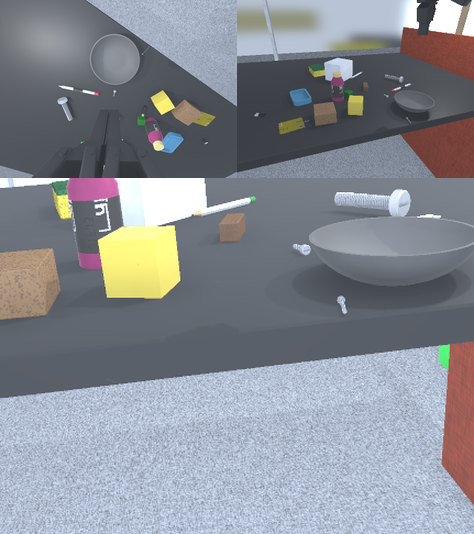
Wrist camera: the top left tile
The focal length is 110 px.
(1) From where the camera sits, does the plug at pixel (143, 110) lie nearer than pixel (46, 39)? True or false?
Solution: False
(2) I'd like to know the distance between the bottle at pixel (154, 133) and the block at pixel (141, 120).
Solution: Approximately 6.2 centimetres
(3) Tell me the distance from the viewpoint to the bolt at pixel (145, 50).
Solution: Approximately 30.4 centimetres
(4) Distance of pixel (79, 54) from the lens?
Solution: Approximately 31.5 centimetres
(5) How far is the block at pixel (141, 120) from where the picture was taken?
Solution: Approximately 39.2 centimetres
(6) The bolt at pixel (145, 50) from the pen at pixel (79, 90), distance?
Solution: Approximately 24.1 centimetres
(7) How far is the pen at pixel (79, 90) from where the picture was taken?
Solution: Approximately 35.6 centimetres
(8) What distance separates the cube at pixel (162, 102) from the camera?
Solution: Approximately 32.8 centimetres
